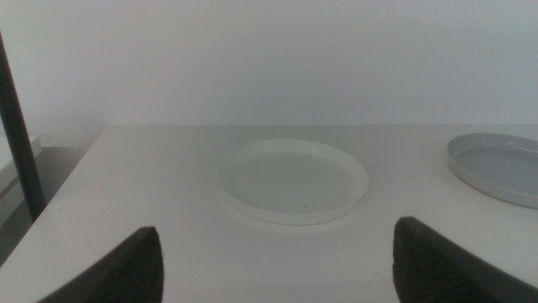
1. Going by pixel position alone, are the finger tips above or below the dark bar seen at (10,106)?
below
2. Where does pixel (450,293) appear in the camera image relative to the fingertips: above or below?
below
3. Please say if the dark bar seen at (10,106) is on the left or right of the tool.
left
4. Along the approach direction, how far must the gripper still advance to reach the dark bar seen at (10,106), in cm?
27
